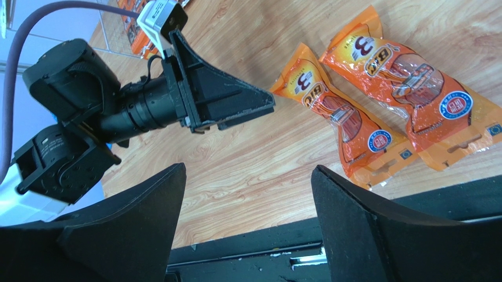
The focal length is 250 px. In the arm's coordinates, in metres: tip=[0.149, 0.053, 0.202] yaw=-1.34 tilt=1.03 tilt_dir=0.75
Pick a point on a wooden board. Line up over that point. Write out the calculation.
Wooden board: pixel (251, 161)
Going straight down, the gripper lands at: (342, 150)
Gap right in the image ≈ -0.159 m
Gap up in the image ≈ -0.028 m
Image right, in the arm's axes = (cos(yaw), sin(yaw)) = (cos(-1.34), sin(-1.34)) = (0.229, -0.973)
Image up, in the arm's axes = (-sin(yaw), cos(yaw)) = (0.973, 0.229)
Move = gap right × image right + gap up × image up = -0.159 × (0.229, -0.973) + (-0.028) × (0.973, 0.229) = (-0.064, 0.148) m
Target = tip + move = (0.149, 0.053) + (-0.064, 0.148) = (0.085, 0.201) m
Distance to move = √((-0.064)² + 0.148²) = 0.161 m
Lined up before moving (within 0.02 m)? 0.161 ≥ 0.02, so no
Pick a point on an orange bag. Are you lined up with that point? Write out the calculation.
Orange bag: pixel (453, 127)
Going straight down, the gripper lands at: (342, 150)
Gap right in the image ≈ 0.092 m
Gap up in the image ≈ 0.023 m
Image right, in the arm's axes = (cos(yaw), sin(yaw)) = (cos(-1.34), sin(-1.34)) = (0.229, -0.973)
Image up, in the arm's axes = (-sin(yaw), cos(yaw)) = (0.973, 0.229)
Move = gap right × image right + gap up × image up = 0.092 × (0.229, -0.973) + 0.023 × (0.973, 0.229) = (0.043, -0.084) m
Target = tip + move = (0.149, 0.053) + (0.043, -0.084) = (0.192, -0.031) m
Distance to move = √(0.043² + (-0.084)²) = 0.094 m
Lined up (within 0.02 m)? 0.094 ≥ 0.02, so no
